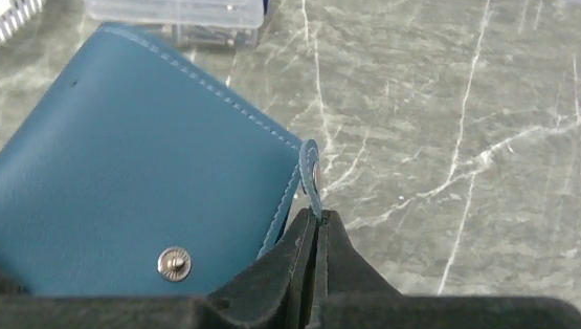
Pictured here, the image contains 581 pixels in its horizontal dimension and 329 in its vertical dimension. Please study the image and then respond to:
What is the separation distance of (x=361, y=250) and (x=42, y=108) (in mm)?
249

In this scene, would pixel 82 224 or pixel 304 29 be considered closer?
pixel 82 224

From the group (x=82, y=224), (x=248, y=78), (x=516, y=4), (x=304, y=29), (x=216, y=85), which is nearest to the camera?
(x=82, y=224)

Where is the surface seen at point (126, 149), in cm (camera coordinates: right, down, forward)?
(-4.2, -0.4, 12.1)

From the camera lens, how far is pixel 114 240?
0.384ft

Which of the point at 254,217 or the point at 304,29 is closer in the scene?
the point at 254,217

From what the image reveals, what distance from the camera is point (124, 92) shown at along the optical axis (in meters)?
0.123

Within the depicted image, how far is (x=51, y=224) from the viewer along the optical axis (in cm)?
11.2

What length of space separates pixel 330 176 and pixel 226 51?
146 mm

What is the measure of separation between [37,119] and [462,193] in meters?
0.323

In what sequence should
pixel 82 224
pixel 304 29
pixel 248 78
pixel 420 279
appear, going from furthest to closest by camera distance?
pixel 304 29
pixel 248 78
pixel 420 279
pixel 82 224

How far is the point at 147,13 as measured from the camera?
36.7 cm

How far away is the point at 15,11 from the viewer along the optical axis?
364 mm

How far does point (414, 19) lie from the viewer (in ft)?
1.532

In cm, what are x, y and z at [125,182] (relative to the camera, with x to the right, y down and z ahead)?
(-4.2, 0.5, 12.0)

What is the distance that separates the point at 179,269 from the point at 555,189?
369mm

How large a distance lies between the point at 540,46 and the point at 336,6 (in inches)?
9.26

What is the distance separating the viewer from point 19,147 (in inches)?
4.42

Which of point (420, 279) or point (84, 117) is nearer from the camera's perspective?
point (84, 117)

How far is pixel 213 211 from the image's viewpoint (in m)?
0.130

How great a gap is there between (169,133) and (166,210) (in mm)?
21

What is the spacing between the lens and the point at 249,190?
0.137 m

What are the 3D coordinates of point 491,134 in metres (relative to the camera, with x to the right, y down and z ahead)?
(0.186, -0.028, 0.402)
